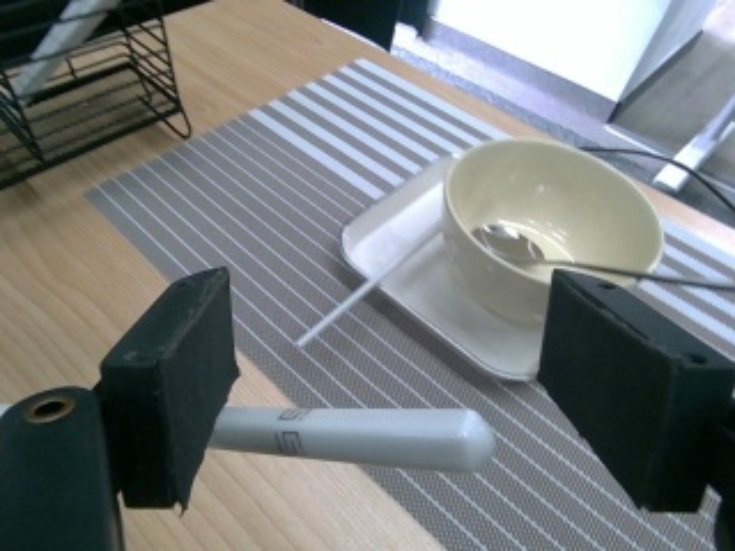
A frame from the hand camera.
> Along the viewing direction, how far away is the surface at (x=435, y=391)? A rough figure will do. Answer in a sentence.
Measured from the camera, the surface at (x=435, y=391) is 11 inches away.
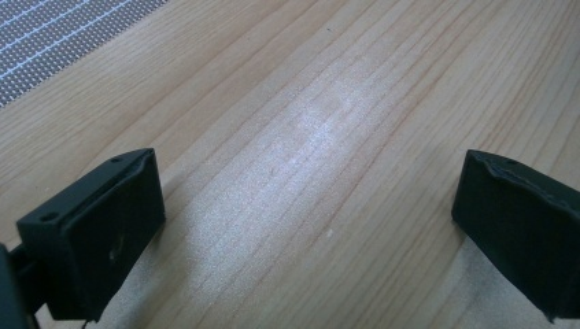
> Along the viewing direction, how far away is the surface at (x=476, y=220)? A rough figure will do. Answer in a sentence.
Measured from the camera, the surface at (x=476, y=220) is 3 inches away.
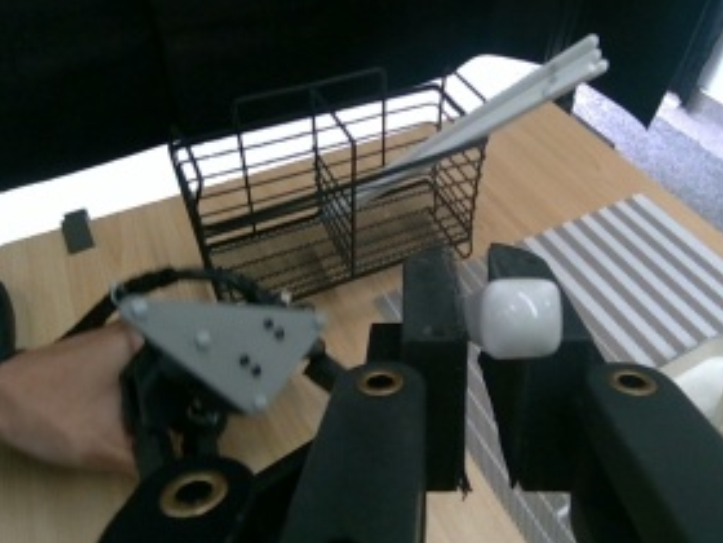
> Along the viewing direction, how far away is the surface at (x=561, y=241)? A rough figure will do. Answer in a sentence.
Measured from the camera, the surface at (x=561, y=241) is 19 inches away.
